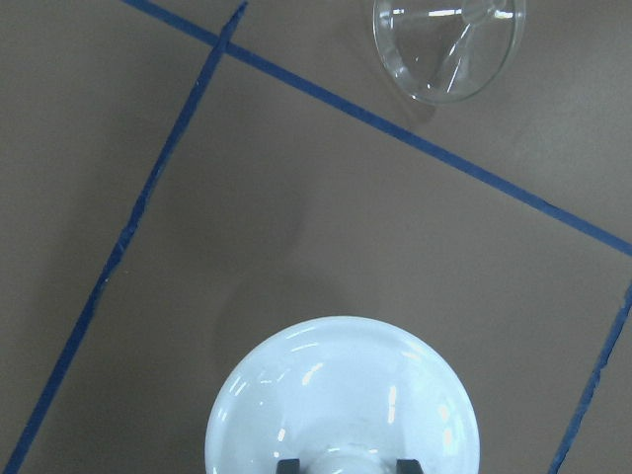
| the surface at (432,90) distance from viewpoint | 15.0 inches. |
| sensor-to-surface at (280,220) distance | 14.6 inches. |
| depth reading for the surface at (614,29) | 15.5 inches. |
